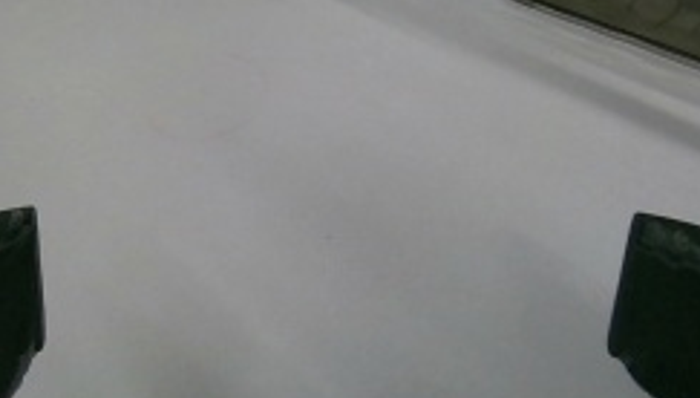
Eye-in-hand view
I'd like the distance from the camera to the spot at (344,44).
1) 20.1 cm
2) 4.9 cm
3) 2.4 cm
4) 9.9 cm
1
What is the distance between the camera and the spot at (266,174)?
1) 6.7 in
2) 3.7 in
1
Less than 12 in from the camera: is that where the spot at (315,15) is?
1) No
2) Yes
2
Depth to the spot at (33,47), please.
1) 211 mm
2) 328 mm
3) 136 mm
1
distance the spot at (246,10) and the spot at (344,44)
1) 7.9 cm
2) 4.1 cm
2
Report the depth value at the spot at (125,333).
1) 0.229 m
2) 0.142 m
2
